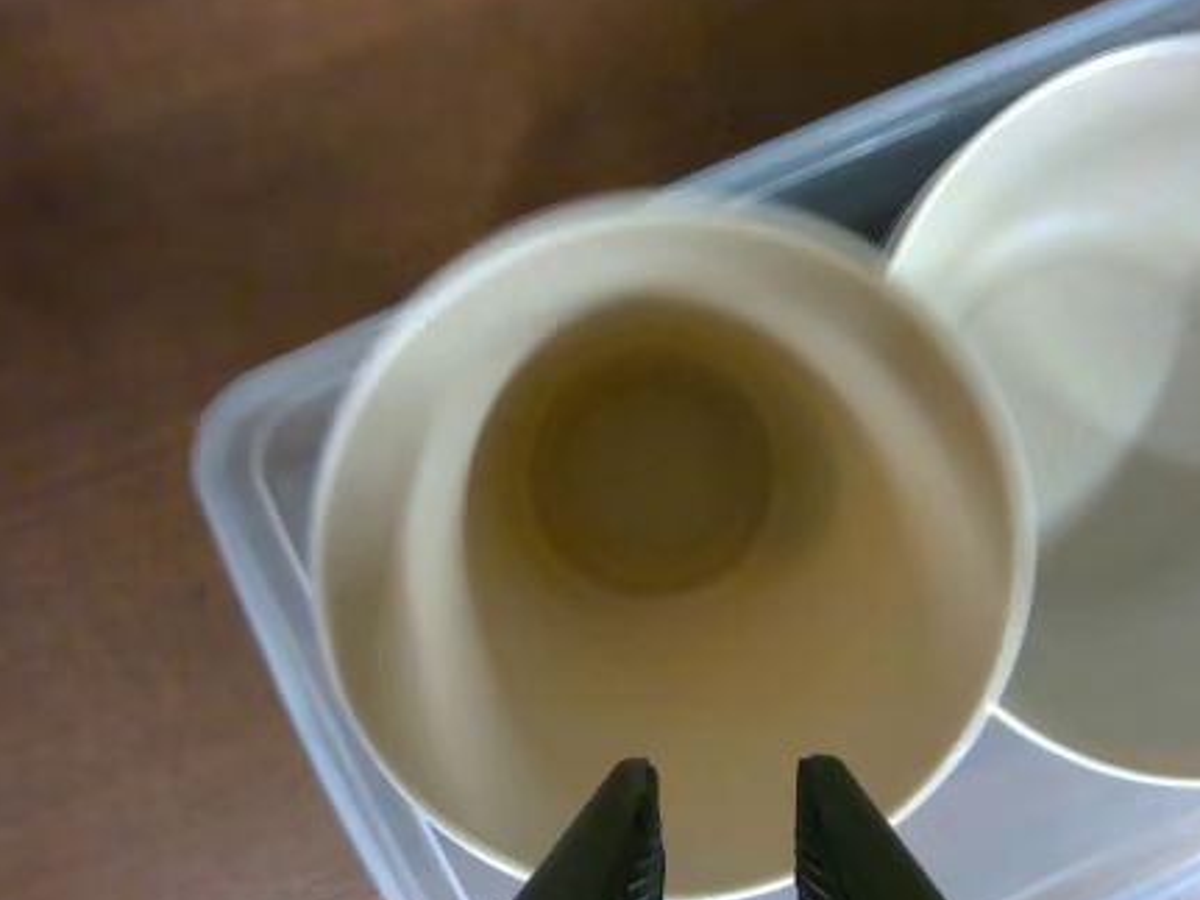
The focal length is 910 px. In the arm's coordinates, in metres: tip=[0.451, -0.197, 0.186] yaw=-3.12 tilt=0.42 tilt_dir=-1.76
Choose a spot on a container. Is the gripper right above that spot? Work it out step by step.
Container: at (1053, 845)
Going straight down, the gripper lands at: (681, 573)
Error right in the image ≈ 0.129 m
Error up in the image ≈ -0.099 m
Image right, in the arm's axes = (cos(yaw), sin(yaw)) = (cos(-3.12), sin(-3.12)) = (-1.000, -0.022)
Image up, in the arm's axes = (-sin(yaw), cos(yaw)) = (0.022, -1.000)
Move = error right * image right + error up * image up = 0.129 * (-1.000, -0.022) + (-0.099) * (0.022, -1.000) = (-0.131, 0.096) m
Goal = tip + move = (0.451, -0.197) + (-0.131, 0.096) = (0.320, -0.101) m
Distance to move = sqrt((-0.131)^2 + 0.096^2) = 0.162 m
Lined up (within 0.02 m)? 0.162 >= 0.02, so no
